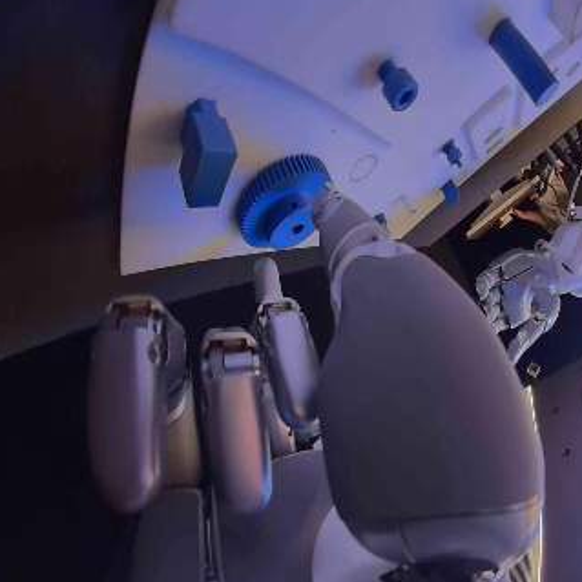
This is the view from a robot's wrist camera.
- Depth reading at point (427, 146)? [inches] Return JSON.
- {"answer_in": 6.9}
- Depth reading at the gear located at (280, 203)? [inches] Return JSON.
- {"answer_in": 5.2}
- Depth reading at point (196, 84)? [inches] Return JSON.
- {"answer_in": 2.8}
